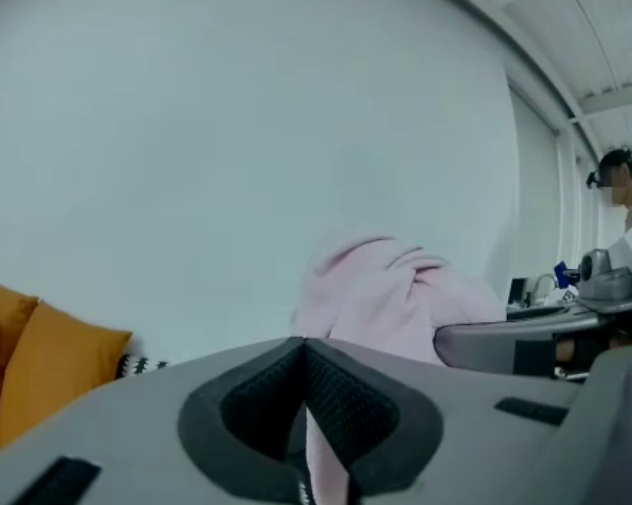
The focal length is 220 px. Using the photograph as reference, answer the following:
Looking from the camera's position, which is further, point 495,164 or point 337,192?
point 495,164

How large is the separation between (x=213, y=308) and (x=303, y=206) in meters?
0.396

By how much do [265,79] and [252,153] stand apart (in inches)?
9.69

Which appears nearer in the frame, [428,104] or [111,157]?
[111,157]

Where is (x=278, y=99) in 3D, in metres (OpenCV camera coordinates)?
(-0.108, -0.456, 0.554)

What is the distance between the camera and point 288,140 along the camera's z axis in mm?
583

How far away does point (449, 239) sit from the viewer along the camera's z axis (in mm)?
779

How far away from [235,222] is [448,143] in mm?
827

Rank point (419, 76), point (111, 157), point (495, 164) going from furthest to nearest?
point (495, 164) → point (419, 76) → point (111, 157)

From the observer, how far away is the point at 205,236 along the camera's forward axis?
0.556m

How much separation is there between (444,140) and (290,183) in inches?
24.55

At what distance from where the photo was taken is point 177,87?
0.460 m

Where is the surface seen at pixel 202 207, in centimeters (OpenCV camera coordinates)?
(-31.2, -11.9, 54.3)

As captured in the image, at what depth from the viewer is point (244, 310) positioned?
0.611m

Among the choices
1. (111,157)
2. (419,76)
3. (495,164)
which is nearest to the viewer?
(111,157)

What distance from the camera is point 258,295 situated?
0.621m

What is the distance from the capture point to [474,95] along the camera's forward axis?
728mm

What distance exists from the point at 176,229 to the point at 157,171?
0.173 m

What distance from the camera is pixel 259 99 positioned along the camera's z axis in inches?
21.19

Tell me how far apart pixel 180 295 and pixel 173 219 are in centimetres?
21.7

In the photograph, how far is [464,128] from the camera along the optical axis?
0.728 meters

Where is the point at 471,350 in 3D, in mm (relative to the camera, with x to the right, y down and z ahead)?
(100, 65, 121)
